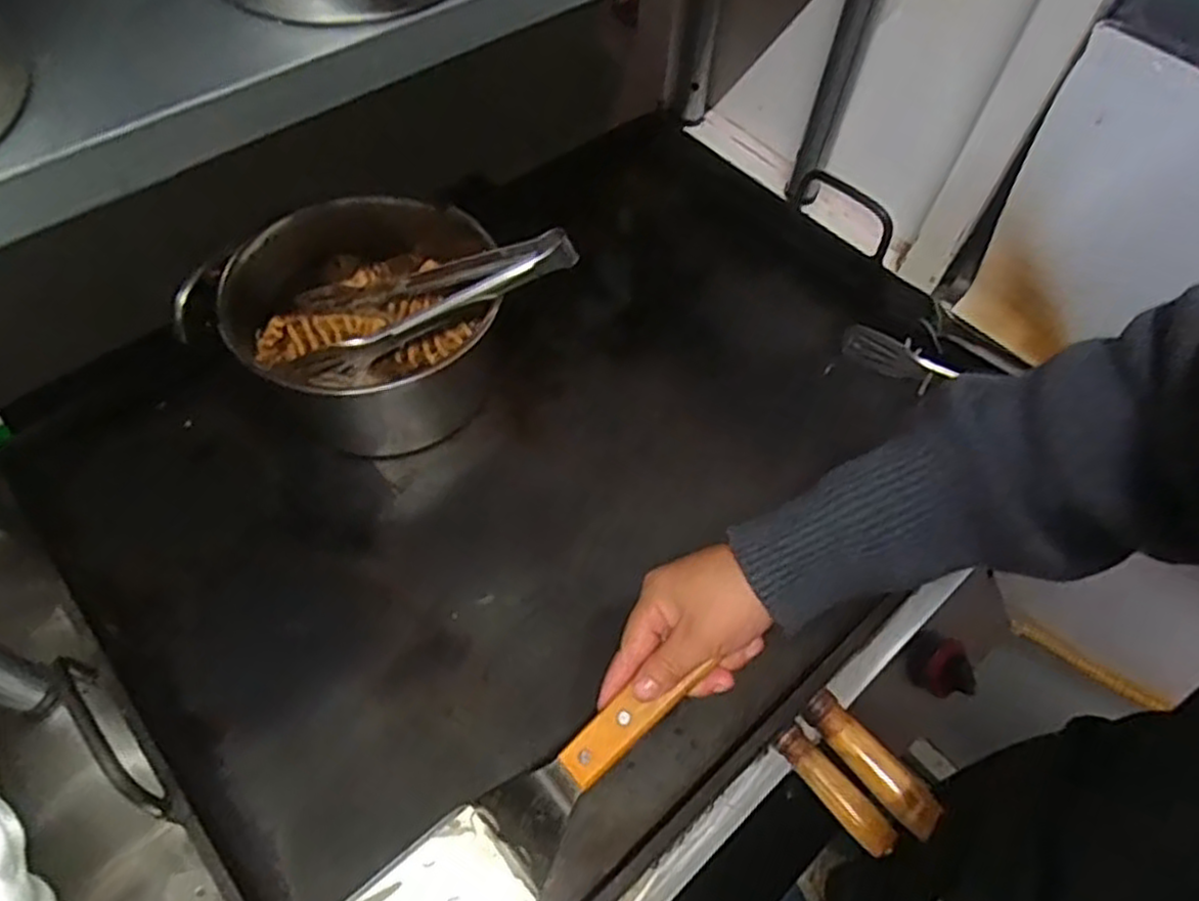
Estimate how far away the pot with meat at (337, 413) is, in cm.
57.6
